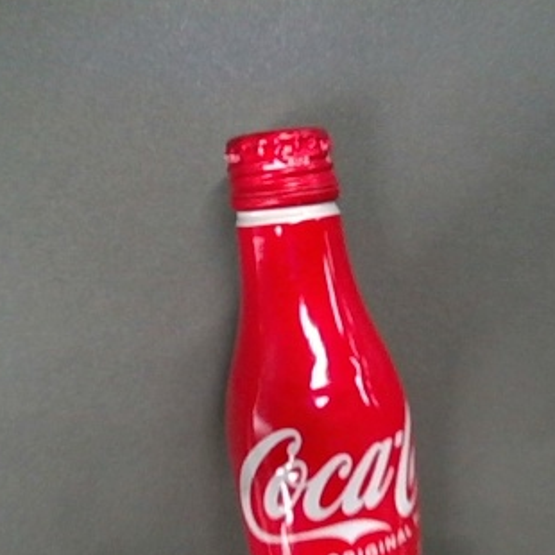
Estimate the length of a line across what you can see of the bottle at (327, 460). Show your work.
Physical size ≈ 4.7 cm
Opposite edges: (233, 474), (414, 448)
Apparent size = √((414 − 233)² + (474 − 448)²) = 183 px
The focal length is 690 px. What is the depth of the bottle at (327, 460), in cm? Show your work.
Depth = focal length × physical size ÷ apparent size = 690 × 4.7 ÷ 183 = 17.7 cm
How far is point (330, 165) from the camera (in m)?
0.169
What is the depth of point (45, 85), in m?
0.183
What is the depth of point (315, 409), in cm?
16.5
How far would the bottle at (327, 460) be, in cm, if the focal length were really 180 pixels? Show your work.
Depth = focal length × physical size ÷ apparent size = 180 × 4.7 ÷ 183 = 4.6 cm
